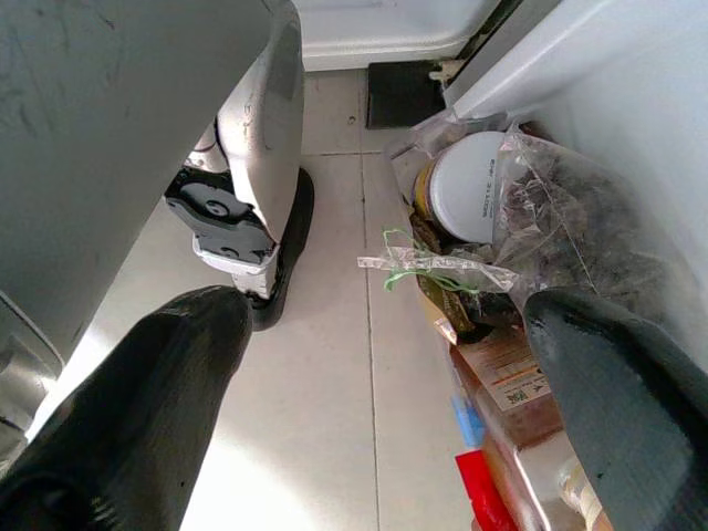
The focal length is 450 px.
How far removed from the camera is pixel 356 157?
0.562m

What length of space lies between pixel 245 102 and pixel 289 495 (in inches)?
21.63

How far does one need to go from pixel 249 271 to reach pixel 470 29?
28.0cm

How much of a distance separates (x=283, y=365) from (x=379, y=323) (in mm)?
135

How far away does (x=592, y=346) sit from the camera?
0.076 m

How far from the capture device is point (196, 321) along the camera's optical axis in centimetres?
7.7

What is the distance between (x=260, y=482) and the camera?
1.914ft

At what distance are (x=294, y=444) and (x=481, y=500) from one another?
0.300m

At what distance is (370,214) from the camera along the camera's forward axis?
22.31 inches

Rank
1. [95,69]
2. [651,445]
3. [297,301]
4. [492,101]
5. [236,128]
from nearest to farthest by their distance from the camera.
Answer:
[651,445] < [95,69] < [236,128] < [492,101] < [297,301]

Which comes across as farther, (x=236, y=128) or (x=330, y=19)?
(x=330, y=19)

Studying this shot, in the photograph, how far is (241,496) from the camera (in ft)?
1.918

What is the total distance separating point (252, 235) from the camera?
294 mm

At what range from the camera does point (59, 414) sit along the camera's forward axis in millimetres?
60

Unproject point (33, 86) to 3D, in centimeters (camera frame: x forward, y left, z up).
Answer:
(8.6, 6.2, 3.4)

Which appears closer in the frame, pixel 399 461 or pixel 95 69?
pixel 95 69

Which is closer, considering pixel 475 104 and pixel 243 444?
pixel 475 104

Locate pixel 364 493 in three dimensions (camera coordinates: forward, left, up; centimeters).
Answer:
(58.5, -1.8, -31.0)

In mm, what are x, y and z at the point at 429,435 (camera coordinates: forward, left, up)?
(576, -103, -228)

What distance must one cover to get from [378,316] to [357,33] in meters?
0.325

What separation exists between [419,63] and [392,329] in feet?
1.031

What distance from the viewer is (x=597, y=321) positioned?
0.076m

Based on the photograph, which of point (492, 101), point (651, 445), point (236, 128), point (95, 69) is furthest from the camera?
point (492, 101)
